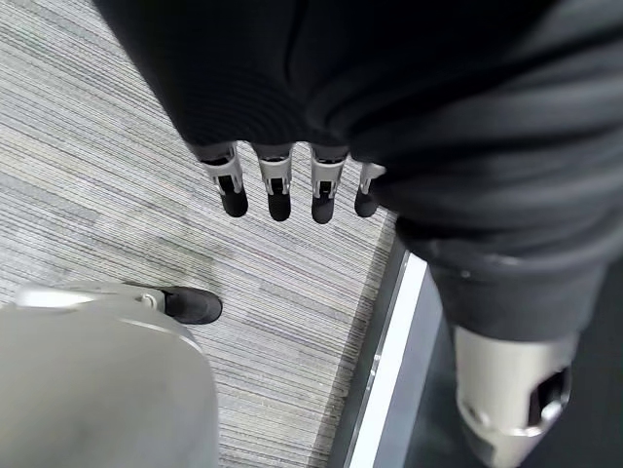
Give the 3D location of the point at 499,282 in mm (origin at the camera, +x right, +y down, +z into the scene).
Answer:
(34, 6, 58)

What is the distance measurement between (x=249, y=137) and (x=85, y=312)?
0.148 m

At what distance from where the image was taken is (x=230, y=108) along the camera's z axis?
0.255ft

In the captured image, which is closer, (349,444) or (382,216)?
(349,444)

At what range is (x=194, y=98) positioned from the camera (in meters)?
0.075

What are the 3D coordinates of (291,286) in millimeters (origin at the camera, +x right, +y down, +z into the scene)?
(-61, 76, 651)

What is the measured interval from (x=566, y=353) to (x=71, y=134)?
0.701 metres

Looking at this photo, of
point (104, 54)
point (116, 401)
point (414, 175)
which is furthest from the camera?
point (104, 54)

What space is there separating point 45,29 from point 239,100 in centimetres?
72.9

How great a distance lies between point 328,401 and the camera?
665 millimetres

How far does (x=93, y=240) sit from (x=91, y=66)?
31.3cm

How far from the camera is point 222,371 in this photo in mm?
587

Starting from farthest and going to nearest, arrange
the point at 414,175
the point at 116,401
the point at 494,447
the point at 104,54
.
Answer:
the point at 104,54, the point at 116,401, the point at 494,447, the point at 414,175

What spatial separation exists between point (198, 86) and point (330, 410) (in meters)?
0.713

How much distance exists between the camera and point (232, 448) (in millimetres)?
584

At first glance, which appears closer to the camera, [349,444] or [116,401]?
[116,401]

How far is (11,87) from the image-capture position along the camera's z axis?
1.617ft

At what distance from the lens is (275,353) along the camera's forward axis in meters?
0.629

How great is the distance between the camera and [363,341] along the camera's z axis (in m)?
0.659

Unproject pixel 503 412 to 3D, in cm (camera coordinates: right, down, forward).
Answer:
(4.5, 4.0, 7.5)

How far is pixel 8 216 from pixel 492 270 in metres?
0.685

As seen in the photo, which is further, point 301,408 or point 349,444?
point 301,408

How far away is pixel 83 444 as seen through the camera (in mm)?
96
